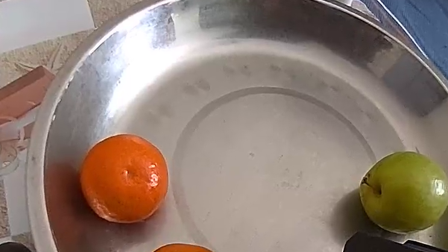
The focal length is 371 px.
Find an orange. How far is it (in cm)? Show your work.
Location: (123, 177)
Endpoints: (79, 179), (168, 179)
Apparent size = 168 - 79 = 89 px
Physical size ≈ 3.6 cm
Distance from the camera = focal length × physical size / apparent size = 371 × 3.6 / 89 = 15.0 cm
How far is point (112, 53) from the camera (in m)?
0.178
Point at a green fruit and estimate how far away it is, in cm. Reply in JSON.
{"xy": [406, 191], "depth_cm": 14.0}
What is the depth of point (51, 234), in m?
0.126
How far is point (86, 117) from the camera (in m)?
0.168
